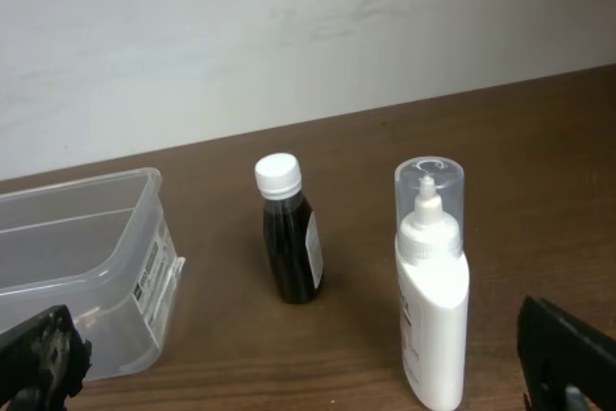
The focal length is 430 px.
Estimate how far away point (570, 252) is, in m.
0.316
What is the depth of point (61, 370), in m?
0.083
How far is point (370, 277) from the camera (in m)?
0.336
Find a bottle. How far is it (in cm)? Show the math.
Pixel: (433, 272)
Edges: (400, 285), (468, 282)
Span in the image = √((468 - 400)² + (285 - 282)²) = 68 px
Physical span ≈ 2.9 cm
Depth = focal length · physical span / span in the image = 430 · 2.9 / 68 = 18.3 cm
